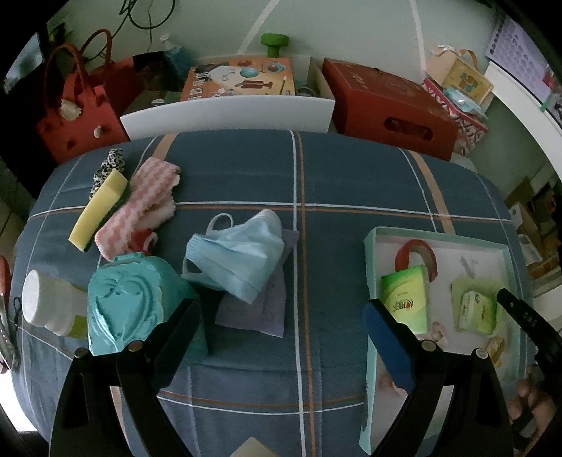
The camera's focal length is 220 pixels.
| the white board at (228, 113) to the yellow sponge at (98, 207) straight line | 0.255 m |
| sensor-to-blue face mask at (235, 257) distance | 0.156 m |
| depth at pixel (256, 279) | 0.145 m |
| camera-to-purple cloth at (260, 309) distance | 0.177 m |
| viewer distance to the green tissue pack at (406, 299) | 0.167 m |
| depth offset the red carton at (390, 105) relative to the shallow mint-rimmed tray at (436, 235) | 0.135 m |
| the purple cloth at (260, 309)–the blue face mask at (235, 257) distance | 0.053 m |
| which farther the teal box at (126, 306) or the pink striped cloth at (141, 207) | the pink striped cloth |
